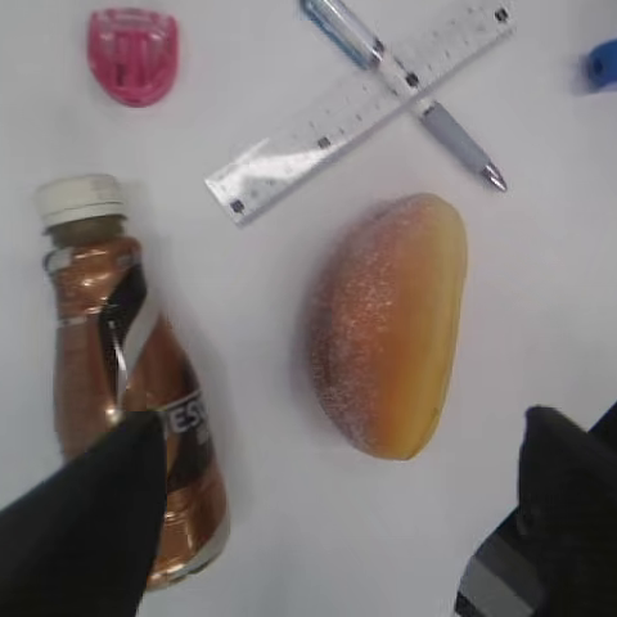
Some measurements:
Q: What planar nudge makes the fingers point straight at the pink pencil sharpener? A rough figure will do. Use a full sentence.
A: Before approaching the pink pencil sharpener, the arm must first move 88 mm left and 73 mm up.
Q: In the camera on the hand, the ruler is how much up or down from the gripper center line? A rough figure will do. Use a full sentence.
A: Aligning the fingers with the ruler, as seen in the wrist camera, takes a vertical move of 46 mm up.
Q: Must the end effector translate rightward to align with the bottle?
A: no
Q: Robot self-check: advance 240 mm in gripper direction; still short of the bottle?
A: no
Q: How far must the end effector move forward until its tips are level with the pink pencil sharpener? A rough figure will do. Use a full sentence.
A: The pink pencil sharpener lies ahead of the gripper tips, along the gripper axis, by 190 mm.
